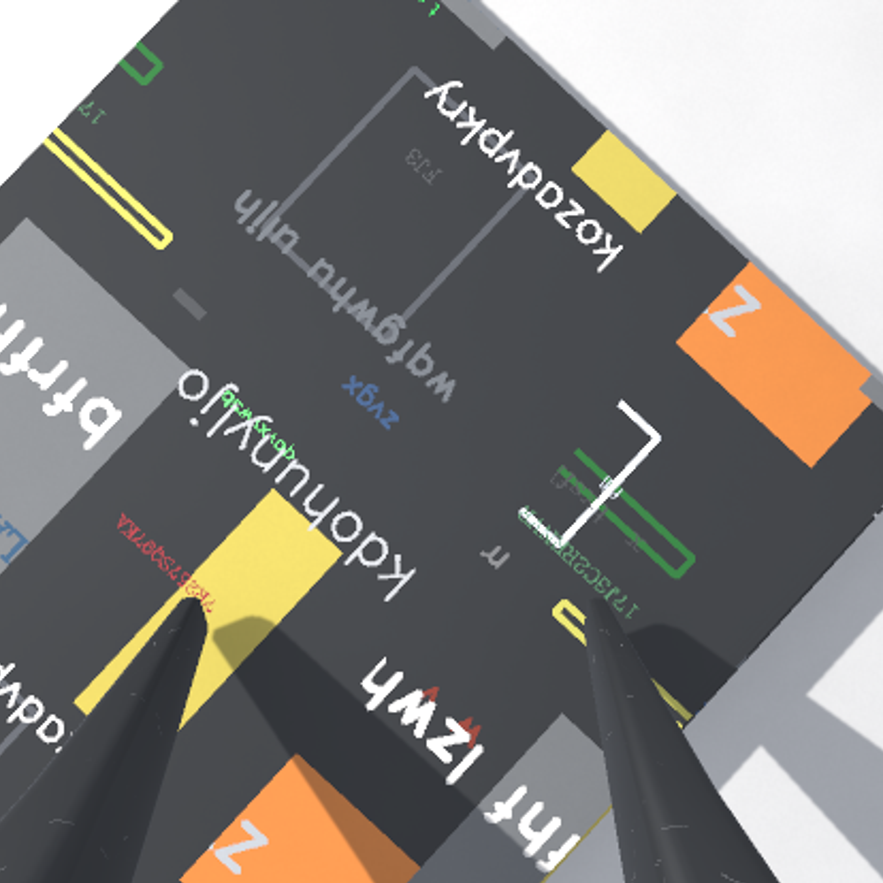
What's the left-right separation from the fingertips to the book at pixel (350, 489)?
left 0.8 cm

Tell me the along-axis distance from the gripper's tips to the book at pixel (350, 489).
1.7 cm

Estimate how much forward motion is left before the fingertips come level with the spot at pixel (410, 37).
6.8 cm

